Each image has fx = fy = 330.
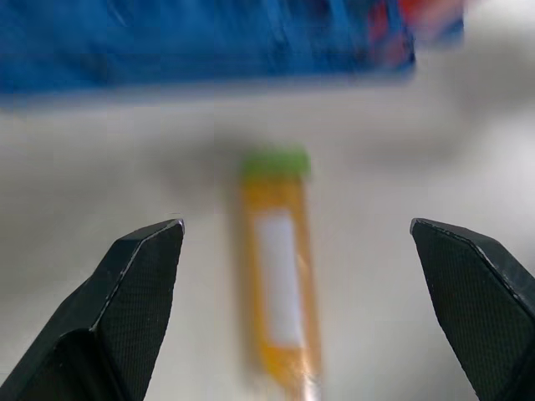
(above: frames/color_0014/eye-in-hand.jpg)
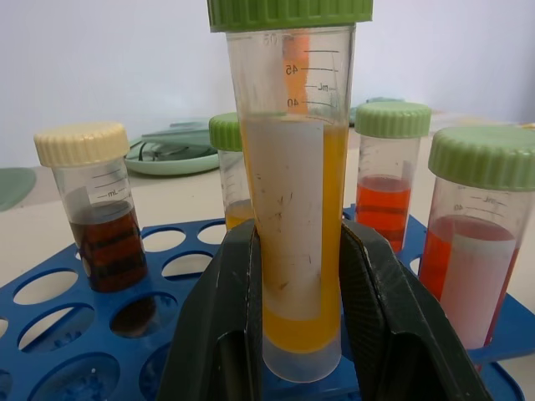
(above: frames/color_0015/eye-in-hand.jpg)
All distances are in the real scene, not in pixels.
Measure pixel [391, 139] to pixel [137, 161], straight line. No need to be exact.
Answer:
~38 cm
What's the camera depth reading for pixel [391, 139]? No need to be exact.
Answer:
~15 cm
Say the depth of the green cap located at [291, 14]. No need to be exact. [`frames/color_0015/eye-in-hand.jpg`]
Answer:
~6 cm
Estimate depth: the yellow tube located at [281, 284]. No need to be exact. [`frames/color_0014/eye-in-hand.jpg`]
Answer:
~17 cm
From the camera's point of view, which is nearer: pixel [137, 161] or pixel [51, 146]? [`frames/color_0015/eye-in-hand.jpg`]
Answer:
pixel [51, 146]
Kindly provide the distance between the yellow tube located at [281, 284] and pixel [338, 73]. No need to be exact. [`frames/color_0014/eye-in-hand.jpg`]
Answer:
~13 cm
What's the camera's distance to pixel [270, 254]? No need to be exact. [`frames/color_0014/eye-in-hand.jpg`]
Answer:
~17 cm
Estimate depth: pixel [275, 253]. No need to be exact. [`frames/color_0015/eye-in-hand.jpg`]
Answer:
~9 cm
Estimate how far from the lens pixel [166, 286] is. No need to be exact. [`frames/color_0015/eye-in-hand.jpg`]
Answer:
~16 cm
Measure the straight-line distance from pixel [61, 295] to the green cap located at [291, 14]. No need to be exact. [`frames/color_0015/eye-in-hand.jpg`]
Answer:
~16 cm
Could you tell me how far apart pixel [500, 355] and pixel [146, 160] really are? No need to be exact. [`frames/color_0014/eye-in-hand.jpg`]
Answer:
~14 cm
